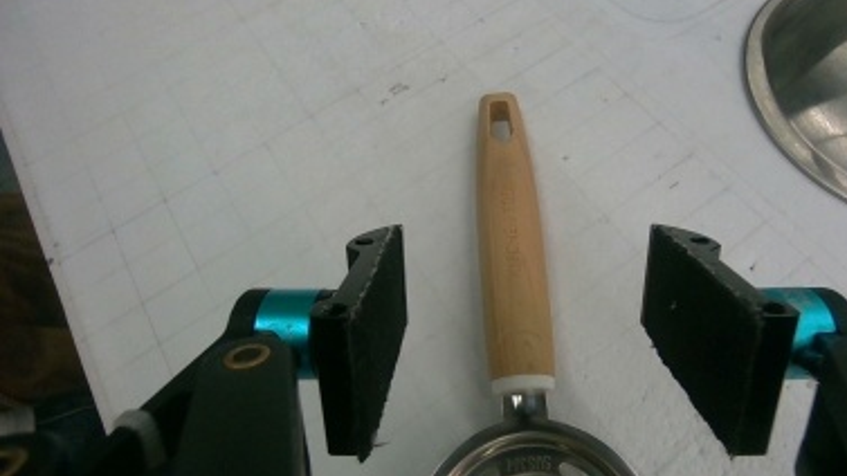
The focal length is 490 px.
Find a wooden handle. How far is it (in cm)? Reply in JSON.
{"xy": [517, 317], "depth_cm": 15.8}
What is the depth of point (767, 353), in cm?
6.7
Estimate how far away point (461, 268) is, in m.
0.185
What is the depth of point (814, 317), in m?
0.071
